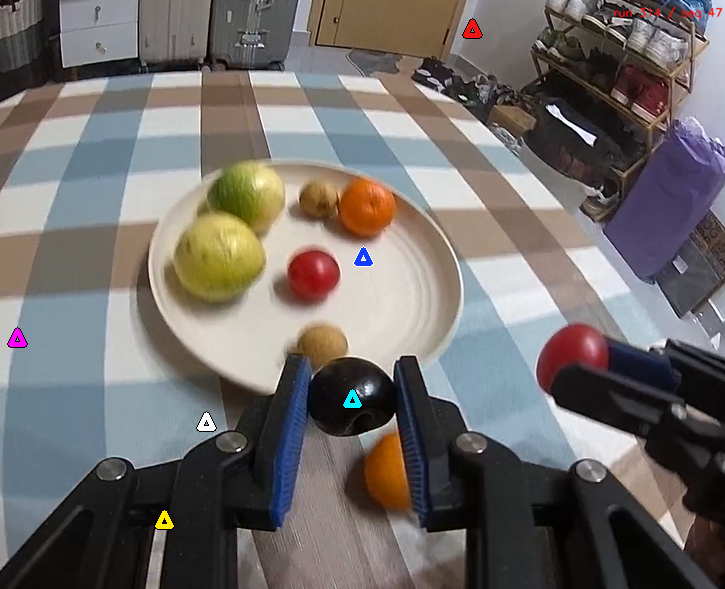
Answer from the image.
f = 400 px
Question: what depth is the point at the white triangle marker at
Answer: Maybe 7.3 inches.

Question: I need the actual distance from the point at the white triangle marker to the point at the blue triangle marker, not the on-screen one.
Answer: Estimated: 6.2 inches.

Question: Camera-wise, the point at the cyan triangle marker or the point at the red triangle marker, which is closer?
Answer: That would be the point at the cyan triangle marker.

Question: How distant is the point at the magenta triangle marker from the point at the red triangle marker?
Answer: approx 104.7 inches

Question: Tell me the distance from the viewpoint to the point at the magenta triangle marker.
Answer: About 6.8 inches.

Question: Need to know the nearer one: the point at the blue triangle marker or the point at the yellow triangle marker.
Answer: The point at the yellow triangle marker is nearer.

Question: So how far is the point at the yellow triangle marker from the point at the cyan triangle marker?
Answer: Somewhere around 2.5 inches.

